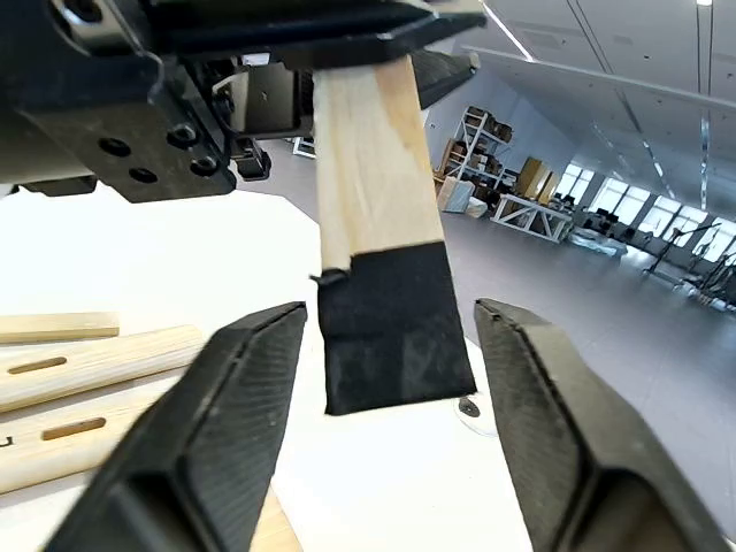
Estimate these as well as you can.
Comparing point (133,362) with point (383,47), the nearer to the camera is point (383,47).
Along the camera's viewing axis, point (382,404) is 0.09 m out.
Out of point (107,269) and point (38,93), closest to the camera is point (38,93).
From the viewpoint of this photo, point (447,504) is 0.28 m away.
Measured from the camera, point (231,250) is 0.56 m away.
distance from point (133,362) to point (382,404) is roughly 0.29 m
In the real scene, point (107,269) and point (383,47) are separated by 0.46 m, point to point.
